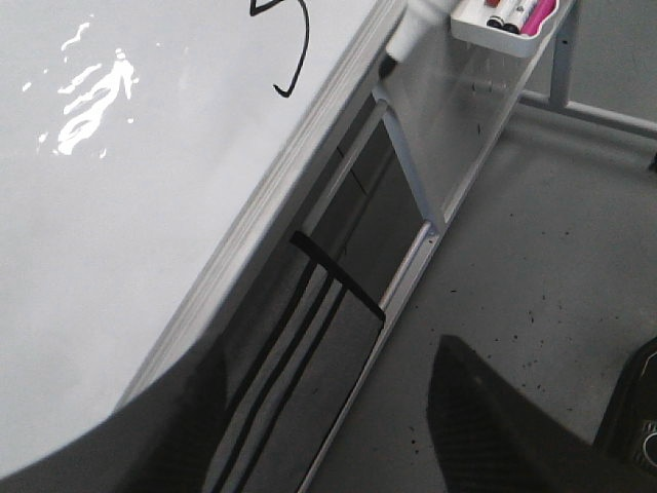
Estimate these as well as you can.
### Work out whether the surface at 621,424 or the surface at 572,211 is the more distant one.
surface at 572,211

### Work out how far the surface at 492,410 is from the camera's viewpoint. Measure in m. A rough figure will do.
0.08

### How far is the surface at 432,270 from me, looking through this camera, in m? A rough figure will do.
1.10

